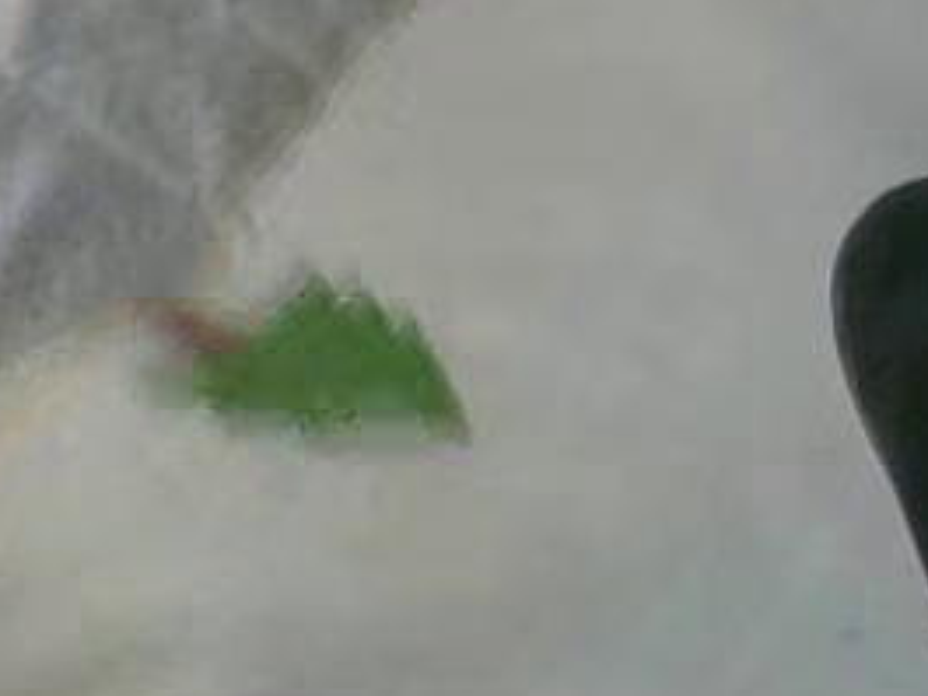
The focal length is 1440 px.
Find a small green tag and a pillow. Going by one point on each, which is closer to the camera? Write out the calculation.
Small green tag: pixel (323, 361), depth ≈ 22.6 cm
Pillow: pixel (866, 47), depth ≈ 27.0 cm
Comparison: 22.6 < 27.0
Closer: small green tag
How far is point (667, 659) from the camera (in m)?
0.18
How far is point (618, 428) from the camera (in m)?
0.21
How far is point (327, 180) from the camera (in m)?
0.28
